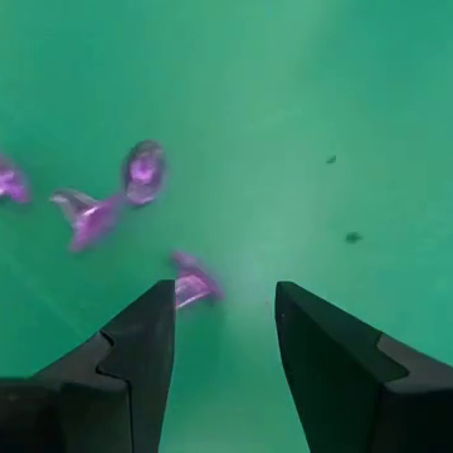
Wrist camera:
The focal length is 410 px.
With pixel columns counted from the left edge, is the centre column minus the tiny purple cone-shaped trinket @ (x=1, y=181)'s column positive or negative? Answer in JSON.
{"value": "positive"}
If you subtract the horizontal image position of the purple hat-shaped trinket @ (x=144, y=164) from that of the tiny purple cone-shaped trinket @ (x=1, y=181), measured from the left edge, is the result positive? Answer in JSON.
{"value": "no"}
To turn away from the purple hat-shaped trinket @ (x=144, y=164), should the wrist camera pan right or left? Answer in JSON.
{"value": "right"}
